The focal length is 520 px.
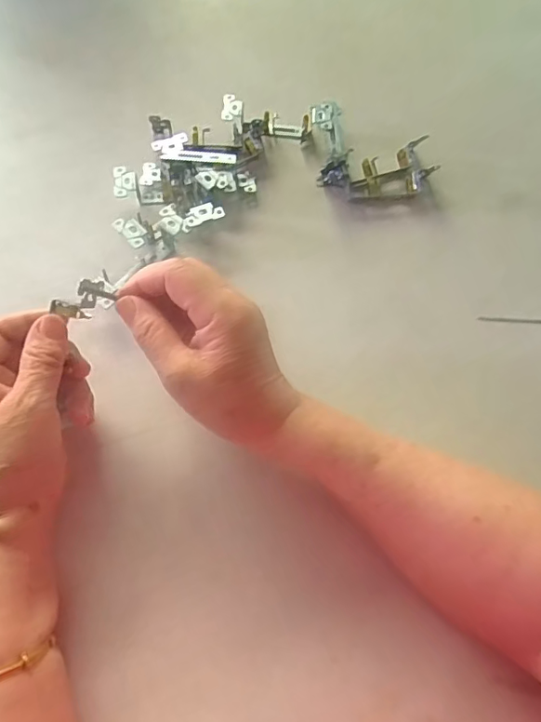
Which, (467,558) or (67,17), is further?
(67,17)

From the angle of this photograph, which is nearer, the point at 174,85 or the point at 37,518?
the point at 37,518

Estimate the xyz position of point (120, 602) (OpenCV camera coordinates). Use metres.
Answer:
(-0.100, 0.160, 0.347)

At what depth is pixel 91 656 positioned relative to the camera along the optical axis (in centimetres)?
33.0

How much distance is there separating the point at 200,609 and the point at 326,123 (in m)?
0.436

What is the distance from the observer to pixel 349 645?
347 mm

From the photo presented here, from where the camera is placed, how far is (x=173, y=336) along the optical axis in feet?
1.065

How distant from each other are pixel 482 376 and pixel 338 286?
144 millimetres

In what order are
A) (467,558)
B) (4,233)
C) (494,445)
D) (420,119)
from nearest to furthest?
(467,558) < (494,445) < (4,233) < (420,119)

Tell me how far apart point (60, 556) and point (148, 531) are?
0.058m

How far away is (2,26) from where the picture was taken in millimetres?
550

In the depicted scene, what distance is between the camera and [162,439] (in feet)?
1.277

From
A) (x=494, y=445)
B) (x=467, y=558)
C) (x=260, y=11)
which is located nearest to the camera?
(x=467, y=558)

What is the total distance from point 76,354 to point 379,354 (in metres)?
0.238

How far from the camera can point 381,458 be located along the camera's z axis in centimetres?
32.7

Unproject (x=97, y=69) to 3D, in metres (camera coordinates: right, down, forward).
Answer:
(-0.180, -0.303, 0.543)

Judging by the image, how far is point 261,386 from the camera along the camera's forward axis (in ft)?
1.051

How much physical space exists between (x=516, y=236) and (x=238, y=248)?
0.899 ft

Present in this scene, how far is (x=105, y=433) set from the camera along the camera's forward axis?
389 mm

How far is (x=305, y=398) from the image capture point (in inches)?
13.36

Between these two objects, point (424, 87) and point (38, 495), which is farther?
point (424, 87)

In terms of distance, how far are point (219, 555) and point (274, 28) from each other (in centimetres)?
56.6

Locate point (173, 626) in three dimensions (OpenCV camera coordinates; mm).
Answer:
(-64, 176, 346)
